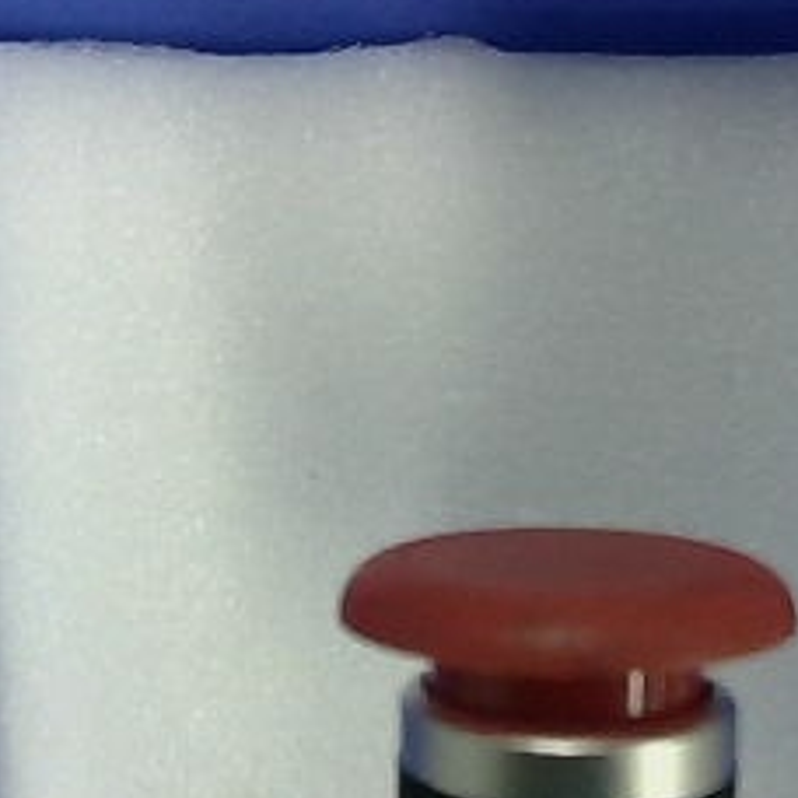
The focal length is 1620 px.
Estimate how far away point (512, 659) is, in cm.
15.5
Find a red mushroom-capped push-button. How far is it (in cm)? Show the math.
Position in the image: (554, 628)
Opposite edges: (355, 631), (792, 631)
Apparent size = 792 - 355 = 437 px
Physical size ≈ 4.4 cm
Depth = focal length * physical size / apparent size = 1620 * 4.4 / 437 = 16.3 cm
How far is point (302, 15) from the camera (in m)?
0.26
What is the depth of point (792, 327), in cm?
27.0
